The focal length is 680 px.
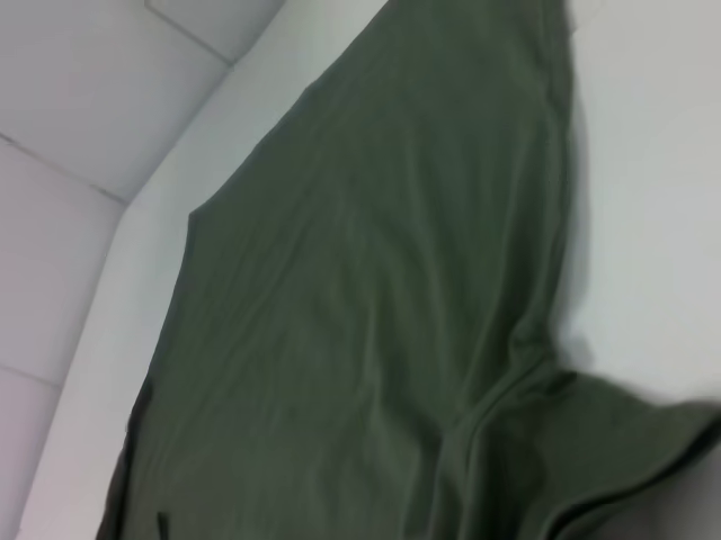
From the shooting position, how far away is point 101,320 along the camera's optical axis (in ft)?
3.331

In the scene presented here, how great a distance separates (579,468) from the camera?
9.35 inches

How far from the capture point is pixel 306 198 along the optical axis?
57.3cm

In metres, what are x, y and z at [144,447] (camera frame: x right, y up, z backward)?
(-0.200, -0.157, -0.620)

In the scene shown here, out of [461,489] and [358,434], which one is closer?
[461,489]

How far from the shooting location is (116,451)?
0.684 meters

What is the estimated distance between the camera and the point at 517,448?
0.259 meters

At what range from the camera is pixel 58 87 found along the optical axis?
3.561 ft

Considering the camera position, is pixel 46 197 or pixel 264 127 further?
pixel 46 197

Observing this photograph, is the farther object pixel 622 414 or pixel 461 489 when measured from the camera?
pixel 461 489

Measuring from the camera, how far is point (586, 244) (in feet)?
0.959

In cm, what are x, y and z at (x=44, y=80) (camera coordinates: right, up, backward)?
(-50.3, 30.2, -107.6)

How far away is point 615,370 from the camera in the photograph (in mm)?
252

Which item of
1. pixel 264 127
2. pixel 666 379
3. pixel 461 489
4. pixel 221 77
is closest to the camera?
pixel 666 379

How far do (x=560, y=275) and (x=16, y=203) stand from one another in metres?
1.072

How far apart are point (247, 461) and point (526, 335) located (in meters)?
0.235

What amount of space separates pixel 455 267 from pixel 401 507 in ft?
0.403

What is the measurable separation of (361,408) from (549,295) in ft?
0.417

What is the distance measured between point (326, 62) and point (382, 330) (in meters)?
0.402

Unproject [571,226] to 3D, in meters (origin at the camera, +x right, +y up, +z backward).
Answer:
(0.091, 0.021, -0.305)

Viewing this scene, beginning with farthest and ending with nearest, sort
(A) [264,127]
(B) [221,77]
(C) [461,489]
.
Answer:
(B) [221,77], (A) [264,127], (C) [461,489]

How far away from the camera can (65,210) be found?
1189 mm

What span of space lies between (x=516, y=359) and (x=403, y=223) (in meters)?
0.156
